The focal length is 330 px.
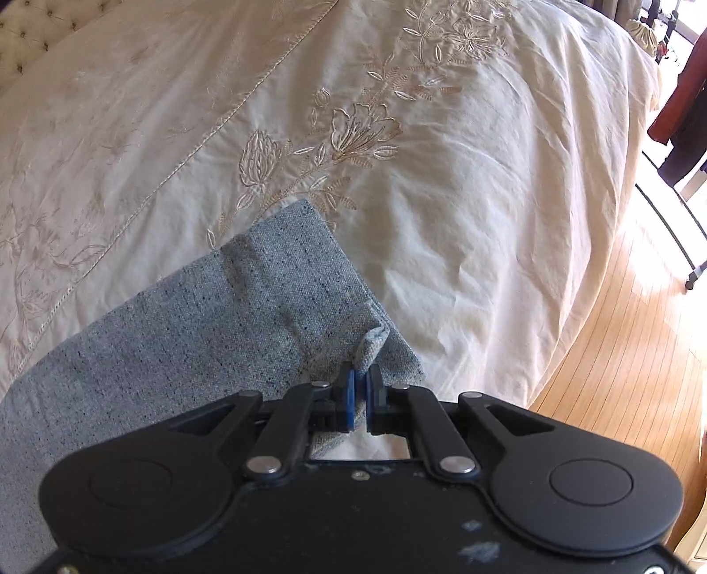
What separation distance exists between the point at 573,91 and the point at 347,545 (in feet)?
1.190

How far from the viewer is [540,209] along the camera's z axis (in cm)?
22.6

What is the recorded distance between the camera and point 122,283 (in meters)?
0.205

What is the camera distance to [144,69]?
36.0cm

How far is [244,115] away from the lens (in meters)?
0.250

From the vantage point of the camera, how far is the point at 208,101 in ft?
0.918

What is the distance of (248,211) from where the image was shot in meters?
0.225

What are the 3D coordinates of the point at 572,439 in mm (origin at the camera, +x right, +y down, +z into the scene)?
(46, 33, 55)

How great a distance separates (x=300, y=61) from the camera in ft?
0.822

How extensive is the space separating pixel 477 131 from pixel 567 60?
0.533ft

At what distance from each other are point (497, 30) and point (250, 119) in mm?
244

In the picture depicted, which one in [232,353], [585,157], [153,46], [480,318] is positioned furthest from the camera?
[153,46]

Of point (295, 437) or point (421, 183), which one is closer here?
point (295, 437)

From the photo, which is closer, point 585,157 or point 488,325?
point 488,325

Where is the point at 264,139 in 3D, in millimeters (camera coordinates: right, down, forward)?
(-81, -123, 243)

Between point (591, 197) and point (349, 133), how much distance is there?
0.234 m

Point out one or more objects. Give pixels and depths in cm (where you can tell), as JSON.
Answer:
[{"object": "bedspread", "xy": [464, 198], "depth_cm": 20.9}, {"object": "pants", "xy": [247, 317], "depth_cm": 15.4}, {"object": "tufted headboard", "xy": [39, 21]}, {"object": "wooden floor", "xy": [627, 353], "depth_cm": 83.3}]

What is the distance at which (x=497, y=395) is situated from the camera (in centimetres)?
20.7
